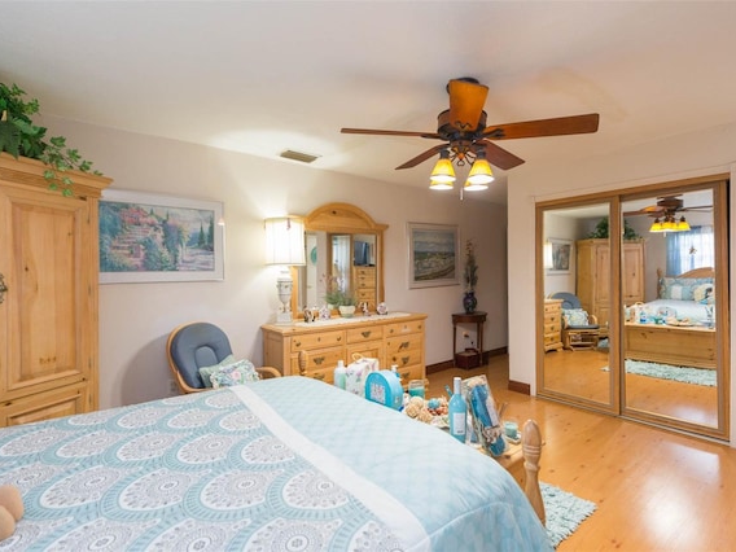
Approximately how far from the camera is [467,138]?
214cm

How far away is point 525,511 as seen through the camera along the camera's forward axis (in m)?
1.16

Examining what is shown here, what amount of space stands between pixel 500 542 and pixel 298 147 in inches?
124

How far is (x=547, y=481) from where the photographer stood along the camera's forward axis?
249cm

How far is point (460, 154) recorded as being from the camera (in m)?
2.26

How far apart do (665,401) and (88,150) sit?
4.94 m

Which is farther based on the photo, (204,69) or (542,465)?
(542,465)

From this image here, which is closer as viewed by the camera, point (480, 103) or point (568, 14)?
point (568, 14)

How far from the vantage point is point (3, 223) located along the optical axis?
6.46 ft

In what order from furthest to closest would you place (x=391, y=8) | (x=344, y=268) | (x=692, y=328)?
(x=344, y=268)
(x=692, y=328)
(x=391, y=8)

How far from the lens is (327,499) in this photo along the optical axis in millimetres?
996

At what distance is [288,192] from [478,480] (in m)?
3.33

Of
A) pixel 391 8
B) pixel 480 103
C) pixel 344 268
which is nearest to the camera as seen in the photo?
pixel 391 8

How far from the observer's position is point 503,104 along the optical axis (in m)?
2.49

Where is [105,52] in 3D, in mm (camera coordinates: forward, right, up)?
(1983, -1265, 1082)

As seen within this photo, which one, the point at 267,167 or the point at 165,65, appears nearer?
the point at 165,65

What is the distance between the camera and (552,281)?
400 centimetres

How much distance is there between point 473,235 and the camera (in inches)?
225

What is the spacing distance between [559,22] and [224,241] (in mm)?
2902

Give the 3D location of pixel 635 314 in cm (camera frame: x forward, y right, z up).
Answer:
(348, 243, -35)

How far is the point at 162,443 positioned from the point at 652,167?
12.8ft

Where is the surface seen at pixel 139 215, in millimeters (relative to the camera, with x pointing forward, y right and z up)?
(3097, -1728, 458)

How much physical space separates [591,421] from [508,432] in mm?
2090
